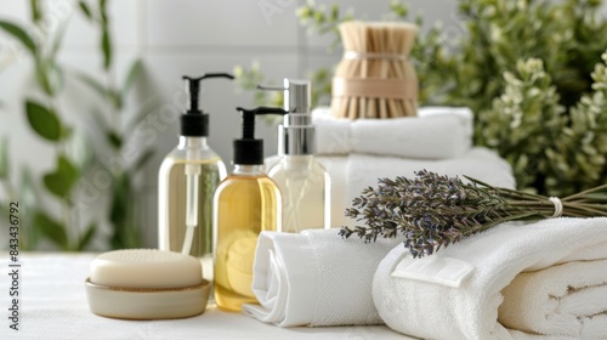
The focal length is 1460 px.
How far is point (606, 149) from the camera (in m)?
1.698
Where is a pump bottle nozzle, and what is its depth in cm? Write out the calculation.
Location: (248, 137)
Endpoints: (242, 164), (261, 107)
Size in the image = √((261 − 242)² + (164 − 107)²) = 60 px
Real size ≈ 5.1 cm
Distance = focal length × real size / size in the image = 1460 × 5.1 / 60 = 124.1 cm
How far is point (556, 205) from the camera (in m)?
1.215
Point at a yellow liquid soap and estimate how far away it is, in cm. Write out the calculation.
Location: (242, 232)
Endpoints: (227, 310), (254, 165)
Size in the image = √((254 − 227)² + (310 − 165)²) = 147 px
Real size ≈ 12.6 cm
Distance = focal length × real size / size in the image = 1460 × 12.6 / 147 = 125.1 cm
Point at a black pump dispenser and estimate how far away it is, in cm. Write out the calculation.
Location: (193, 111)
Endpoints: (189, 136), (204, 74)
Size in the image = √((204 − 189)² + (136 − 74)²) = 64 px
Real size ≈ 5.7 cm
Distance = focal length × real size / size in the image = 1460 × 5.7 / 64 = 130.0 cm
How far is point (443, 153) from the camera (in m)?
1.465
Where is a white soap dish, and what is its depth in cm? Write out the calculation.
Location: (146, 285)
Endpoints: (85, 283), (210, 287)
Size in the image = √((210 − 85)² + (287 − 283)²) = 125 px
Real size ≈ 10.3 cm
Distance = focal length × real size / size in the image = 1460 × 10.3 / 125 = 120.3 cm
